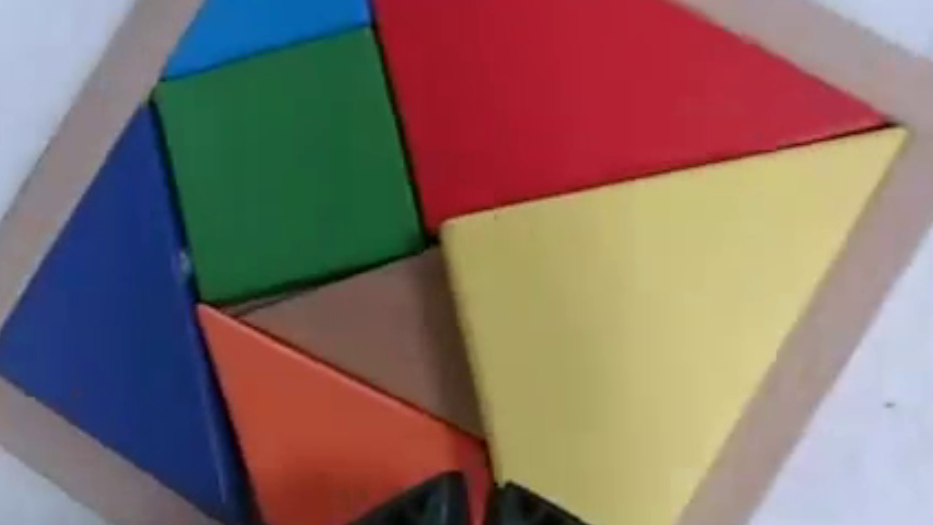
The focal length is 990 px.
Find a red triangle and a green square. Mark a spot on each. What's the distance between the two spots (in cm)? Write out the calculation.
Red triangle: at (550, 76), depth ≈ 15.3 cm
Green square: at (296, 197), depth ≈ 15.5 cm
Difference across the image ≈ 4.3 cm
Depth difference = 15.5 - 15.3 = 0.2 cm
Straight-line distance = √(difference across the image² + depth difference²) = √(4.3² + 0.2²) = 4.3 cm
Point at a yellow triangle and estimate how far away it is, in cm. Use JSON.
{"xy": [629, 312], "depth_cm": 14.9}
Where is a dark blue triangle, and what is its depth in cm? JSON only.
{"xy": [100, 340], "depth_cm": 15.9}
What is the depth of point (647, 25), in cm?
15.3
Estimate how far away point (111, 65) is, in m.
0.161
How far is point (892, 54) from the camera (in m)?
0.153
